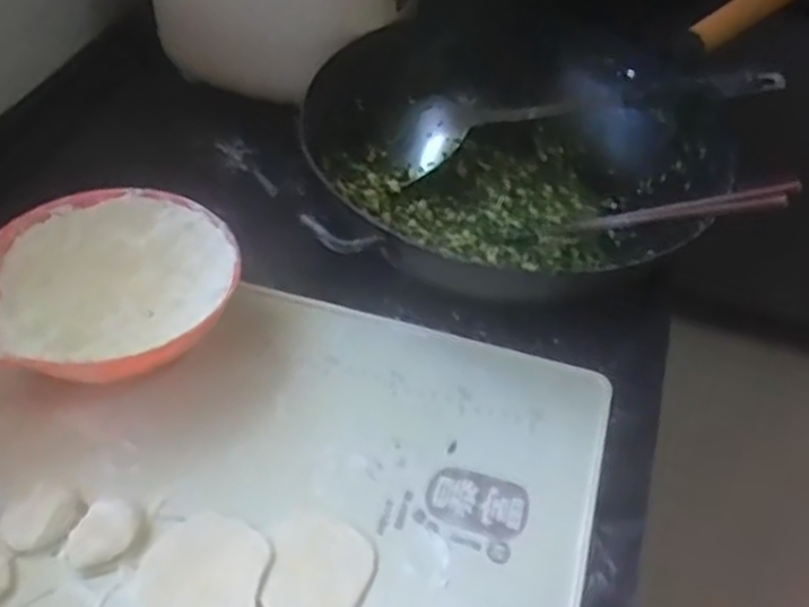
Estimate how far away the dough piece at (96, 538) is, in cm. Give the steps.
Opposite edges: (128, 501), (76, 569)
Real size ≈ 5.0 cm
Size in the image = √((128 − 76)² + (569 − 501)²) = 86 px
Focal length ≈ 850 px
Depth = focal length × real size ÷ size in the image = 850 × 5.0 ÷ 86 = 49.4 cm
